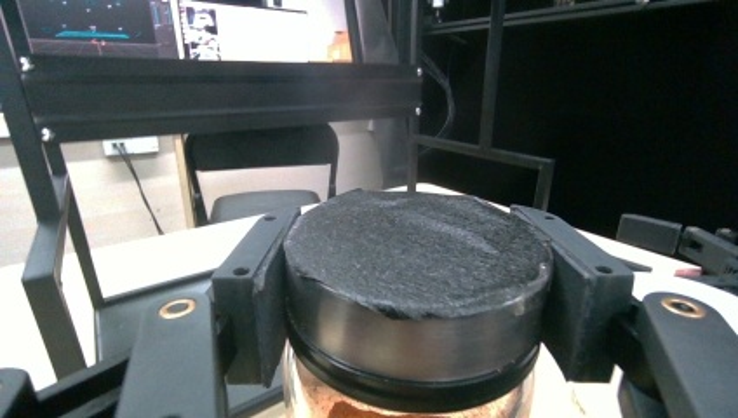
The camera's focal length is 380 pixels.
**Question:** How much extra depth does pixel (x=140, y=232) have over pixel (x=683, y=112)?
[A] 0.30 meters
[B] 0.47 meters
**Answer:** B

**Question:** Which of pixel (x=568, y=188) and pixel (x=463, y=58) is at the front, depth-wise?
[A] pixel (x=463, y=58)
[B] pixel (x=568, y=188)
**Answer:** B

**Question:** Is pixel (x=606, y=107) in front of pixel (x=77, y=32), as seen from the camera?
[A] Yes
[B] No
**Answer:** A

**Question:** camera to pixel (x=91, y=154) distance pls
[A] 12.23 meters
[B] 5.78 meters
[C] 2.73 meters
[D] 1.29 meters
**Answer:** D

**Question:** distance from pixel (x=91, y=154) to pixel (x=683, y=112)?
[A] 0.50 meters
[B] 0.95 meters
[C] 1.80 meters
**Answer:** C

